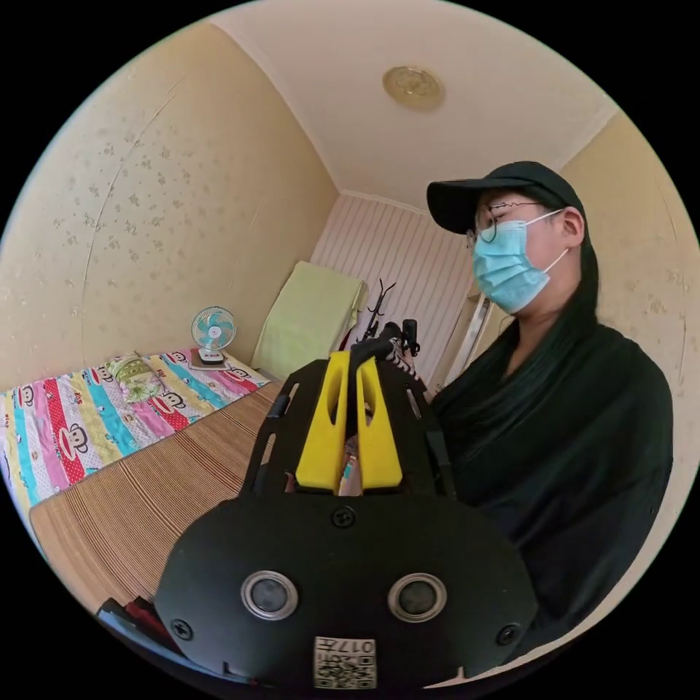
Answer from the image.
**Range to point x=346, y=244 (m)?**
2.60 m

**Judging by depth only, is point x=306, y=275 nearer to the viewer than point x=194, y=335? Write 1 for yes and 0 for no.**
0

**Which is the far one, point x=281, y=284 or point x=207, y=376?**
point x=281, y=284

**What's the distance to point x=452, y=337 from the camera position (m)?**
2.43 m

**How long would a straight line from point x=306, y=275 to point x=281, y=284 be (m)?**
0.35 m

